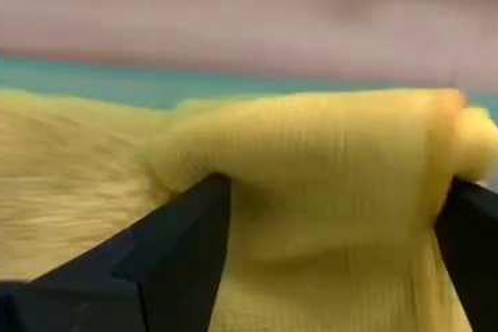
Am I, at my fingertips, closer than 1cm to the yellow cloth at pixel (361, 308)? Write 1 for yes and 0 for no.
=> 0
